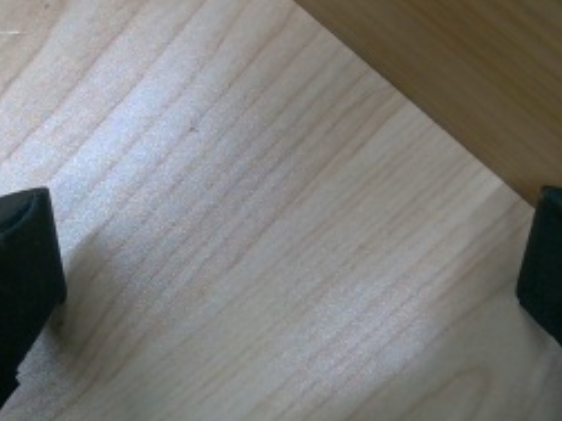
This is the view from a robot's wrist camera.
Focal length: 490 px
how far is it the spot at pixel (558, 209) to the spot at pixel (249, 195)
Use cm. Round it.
6cm.
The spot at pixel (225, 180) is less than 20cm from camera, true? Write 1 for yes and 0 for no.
1
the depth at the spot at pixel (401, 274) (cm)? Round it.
10cm.
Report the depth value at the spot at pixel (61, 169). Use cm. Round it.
10cm.
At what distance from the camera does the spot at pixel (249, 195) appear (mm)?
101mm.
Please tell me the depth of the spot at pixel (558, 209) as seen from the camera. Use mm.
79mm.
